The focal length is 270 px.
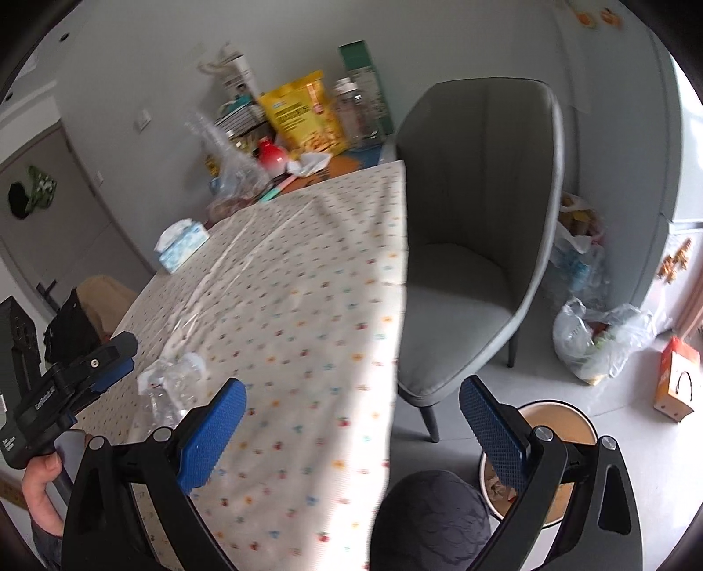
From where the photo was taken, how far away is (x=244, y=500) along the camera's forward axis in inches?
6.04

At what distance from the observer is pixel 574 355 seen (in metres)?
0.647

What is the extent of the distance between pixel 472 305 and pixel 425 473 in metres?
0.374

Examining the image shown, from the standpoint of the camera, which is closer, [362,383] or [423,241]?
[362,383]

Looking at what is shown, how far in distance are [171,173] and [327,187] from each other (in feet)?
3.663

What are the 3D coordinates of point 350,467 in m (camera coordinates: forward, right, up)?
(0.159, -0.001, -0.113)

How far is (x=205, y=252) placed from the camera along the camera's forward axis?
55.5cm

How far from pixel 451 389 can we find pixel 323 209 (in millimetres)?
414

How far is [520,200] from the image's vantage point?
444mm

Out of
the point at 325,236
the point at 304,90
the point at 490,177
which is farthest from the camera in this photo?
the point at 304,90

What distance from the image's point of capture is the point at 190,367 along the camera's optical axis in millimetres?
243

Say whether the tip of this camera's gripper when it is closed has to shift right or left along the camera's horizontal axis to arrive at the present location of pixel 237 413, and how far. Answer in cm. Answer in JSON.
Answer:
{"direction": "left", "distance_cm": 4.7}

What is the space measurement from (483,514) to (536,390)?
0.653m

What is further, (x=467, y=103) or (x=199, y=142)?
(x=199, y=142)

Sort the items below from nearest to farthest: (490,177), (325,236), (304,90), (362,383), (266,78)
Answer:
1. (362,383)
2. (325,236)
3. (490,177)
4. (304,90)
5. (266,78)

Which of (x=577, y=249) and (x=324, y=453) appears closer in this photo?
(x=324, y=453)

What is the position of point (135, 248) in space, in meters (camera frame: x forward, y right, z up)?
(1.496, -1.591, 0.387)

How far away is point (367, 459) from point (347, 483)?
0.024 meters

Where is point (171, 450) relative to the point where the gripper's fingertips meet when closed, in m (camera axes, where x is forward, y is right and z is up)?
(-0.071, -0.055, -0.008)

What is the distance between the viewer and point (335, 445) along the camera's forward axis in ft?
0.557

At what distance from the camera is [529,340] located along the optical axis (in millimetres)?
862

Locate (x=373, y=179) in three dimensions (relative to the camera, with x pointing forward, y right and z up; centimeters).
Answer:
(47.8, 4.1, 23.2)

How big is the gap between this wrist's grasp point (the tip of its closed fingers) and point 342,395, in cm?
7.7

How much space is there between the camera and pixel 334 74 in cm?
68.9

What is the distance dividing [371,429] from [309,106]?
81.8 cm

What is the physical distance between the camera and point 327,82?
0.630 meters

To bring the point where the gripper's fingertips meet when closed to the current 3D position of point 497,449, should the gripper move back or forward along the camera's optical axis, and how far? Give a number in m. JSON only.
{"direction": "back", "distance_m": 0.059}
